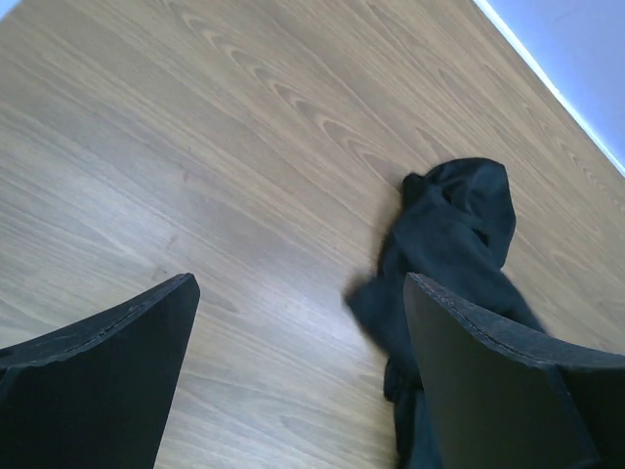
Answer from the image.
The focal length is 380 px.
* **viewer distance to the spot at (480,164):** 0.472 metres
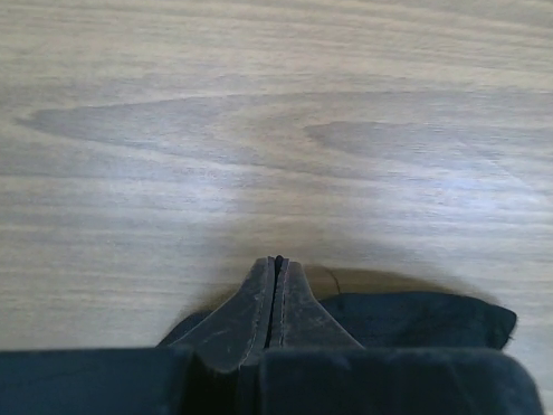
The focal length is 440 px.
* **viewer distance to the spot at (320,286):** 0.196 metres
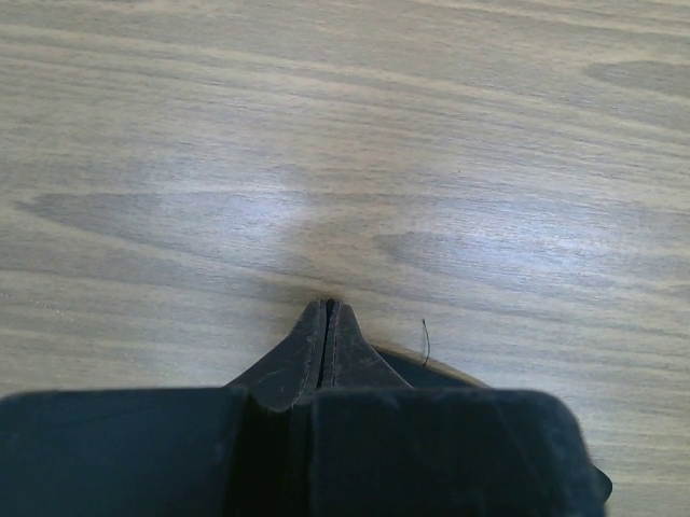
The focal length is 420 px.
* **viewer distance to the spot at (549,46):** 0.138 metres
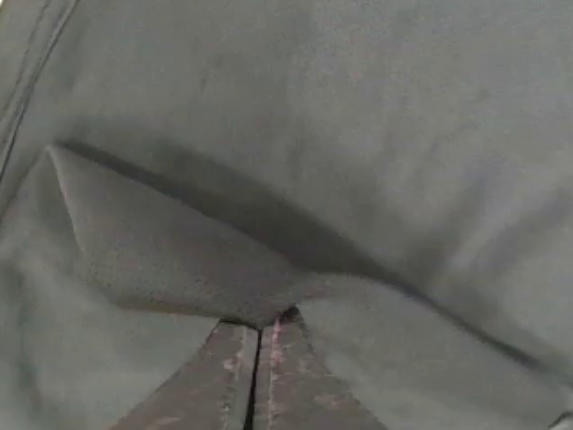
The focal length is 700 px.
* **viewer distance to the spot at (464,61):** 0.200 metres
